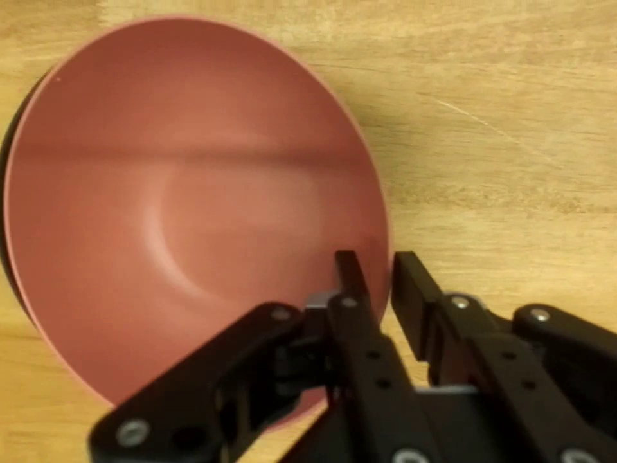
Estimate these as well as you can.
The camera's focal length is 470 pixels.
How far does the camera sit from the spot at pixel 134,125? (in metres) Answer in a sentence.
In camera coordinates, the spot at pixel 134,125 has a depth of 0.226 m.
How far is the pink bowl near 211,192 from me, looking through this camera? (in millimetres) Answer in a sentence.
The estimated depth of the pink bowl near 211,192 from the camera is 249 mm.
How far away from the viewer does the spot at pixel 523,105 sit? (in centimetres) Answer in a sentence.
Measured from the camera, the spot at pixel 523,105 is 25.4 cm away.
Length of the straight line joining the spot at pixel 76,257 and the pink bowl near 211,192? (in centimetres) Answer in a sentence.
The distance of the spot at pixel 76,257 from the pink bowl near 211,192 is about 7.5 cm.
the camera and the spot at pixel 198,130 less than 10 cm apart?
no
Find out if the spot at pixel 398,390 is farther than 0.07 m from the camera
yes
